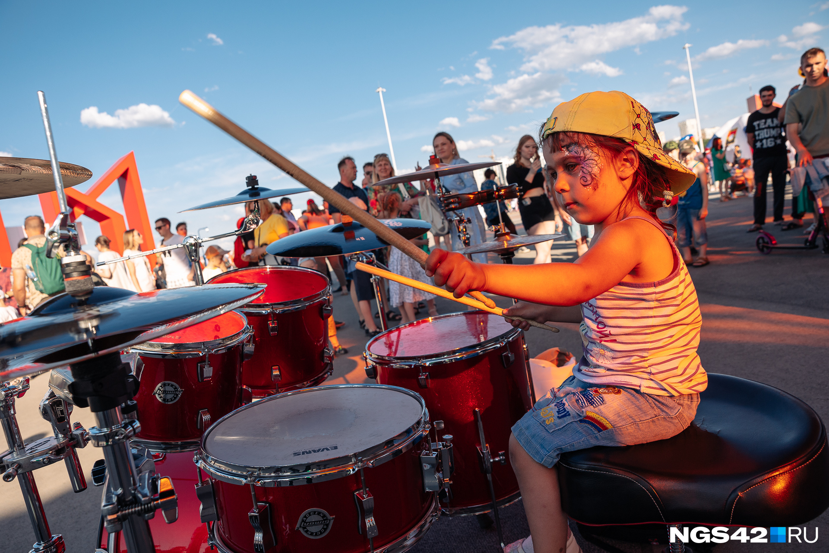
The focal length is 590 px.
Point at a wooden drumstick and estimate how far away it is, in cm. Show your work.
Pixel: (310, 182)
Opposite edges: (181, 95), (494, 304)
Span in the image = √((494 − 181)² + (304 − 95)²) = 376 px
Physical span ≈ 39.6 cm
Distance from the camera = focal length × physical span ÷ span in the image = 590 × 39.6 ÷ 376 = 62.1 cm
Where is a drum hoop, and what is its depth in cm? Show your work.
Pixel: (331, 465)
Opposite edges: (206, 471), (429, 427)
Span in the image = √((429 − 206)² + (471 − 427)²) = 227 px
Physical span ≈ 31.5 cm
Distance from the camera = focal length × physical span ÷ span in the image = 590 × 31.5 ÷ 227 = 81.9 cm
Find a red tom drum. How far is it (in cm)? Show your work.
Pixel: (463, 389)
Opposite edges: (433, 317), (507, 503)
Span in the image = √((507 − 433)² + (503 − 317)²) = 200 px
Physical span ≈ 37.4 cm
Distance from the camera = focal length × physical span ÷ span in the image = 590 × 37.4 ÷ 200 = 110.3 cm
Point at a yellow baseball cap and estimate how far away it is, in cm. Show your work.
Pixel: (618, 125)
Opposite edges: (563, 102), (695, 175)
Span in the image = √((695 − 563)² + (175 − 102)²) = 151 px
Physical span ≈ 21.2 cm
Distance from the camera = focal length × physical span ÷ span in the image = 590 × 21.2 ÷ 151 = 82.8 cm
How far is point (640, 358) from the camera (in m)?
0.838
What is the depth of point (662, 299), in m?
0.827
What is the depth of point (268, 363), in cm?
159.1
